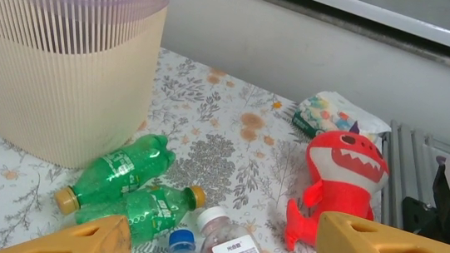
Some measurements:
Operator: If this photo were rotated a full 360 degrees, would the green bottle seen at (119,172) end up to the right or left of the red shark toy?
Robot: left
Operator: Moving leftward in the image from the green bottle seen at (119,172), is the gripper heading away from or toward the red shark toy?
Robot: away from
